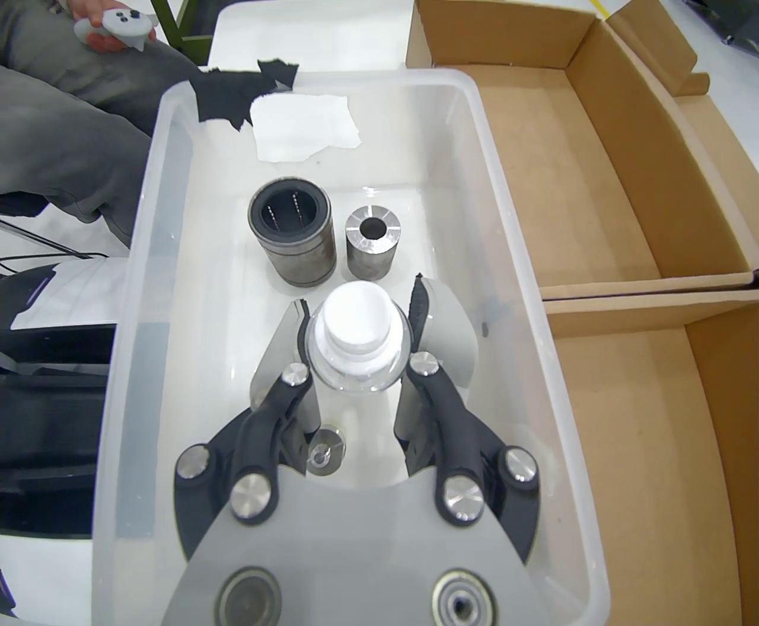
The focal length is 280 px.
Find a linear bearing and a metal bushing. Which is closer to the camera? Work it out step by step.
Linear bearing: at (293, 238), depth ≈ 17.1 cm
Metal bushing: at (373, 242), depth ≈ 19.1 cm
Compare the depths: 17.1 < 19.1
Closer to the camera: linear bearing
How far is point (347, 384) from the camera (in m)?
0.10
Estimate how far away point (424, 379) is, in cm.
8.5
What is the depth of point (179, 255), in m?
0.17
